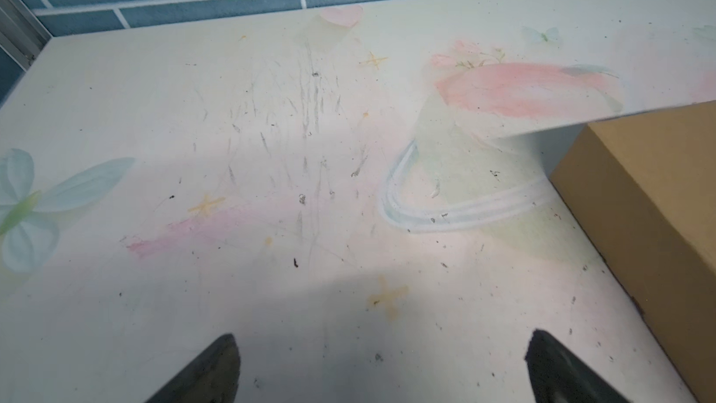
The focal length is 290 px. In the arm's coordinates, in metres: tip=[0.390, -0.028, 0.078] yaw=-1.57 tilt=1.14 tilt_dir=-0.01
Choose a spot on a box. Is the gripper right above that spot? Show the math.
Box: pixel (699, 228)
Going straight down, the gripper lands at: (374, 376)
Offset right in the image ≈ 0.155 m
Offset up in the image ≈ 0.048 m
Image right, in the arm's axes = (cos(yaw), sin(yaw)) = (cos(-1.57), sin(-1.57)) = (0.001, -1.000)
Image up, in the arm's axes = (-sin(yaw), cos(yaw)) = (1.000, 0.001)
Move = offset right × image right + offset up × image up = 0.155 × (0.001, -1.000) + 0.048 × (1.000, 0.001) = (0.048, -0.155) m
Goal = tip + move = (0.390, -0.028) + (0.048, -0.155) = (0.438, -0.183) m
Length of the move = √(0.048² + (-0.155)²) = 0.162 m
Lined up (within 0.02 m)? 0.162 ≥ 0.02, so no
